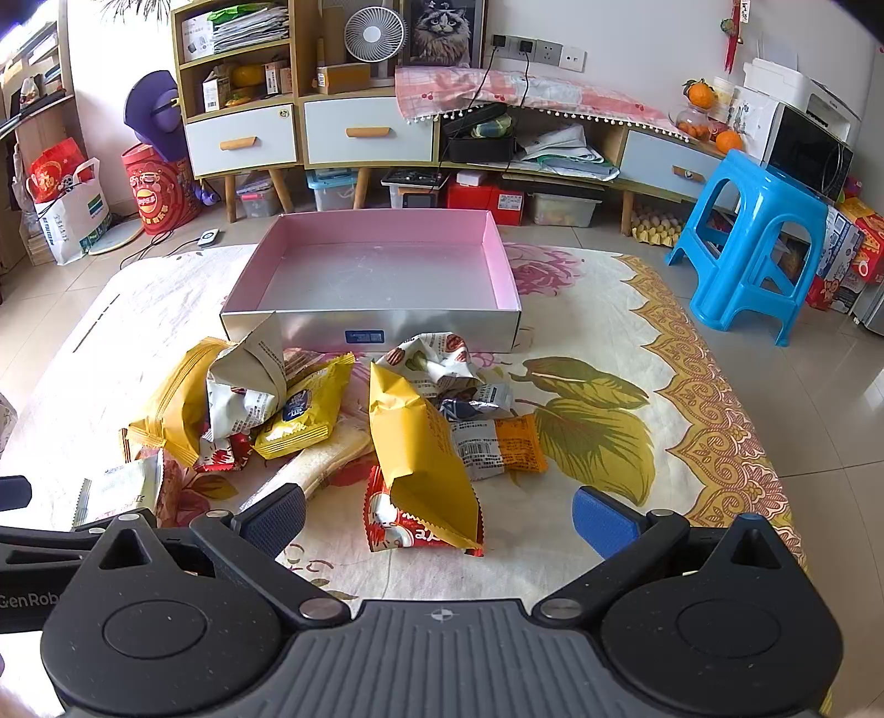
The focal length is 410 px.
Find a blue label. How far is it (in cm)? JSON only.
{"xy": [354, 337], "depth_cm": 33.3}
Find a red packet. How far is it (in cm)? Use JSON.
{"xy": [388, 527], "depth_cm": 23.1}
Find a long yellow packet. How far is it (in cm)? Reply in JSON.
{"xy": [425, 477], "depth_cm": 17.4}
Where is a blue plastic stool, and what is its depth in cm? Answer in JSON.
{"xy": [729, 280], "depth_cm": 85.9}
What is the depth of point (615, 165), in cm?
102.4
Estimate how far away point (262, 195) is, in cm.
114.0
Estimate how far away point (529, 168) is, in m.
1.037
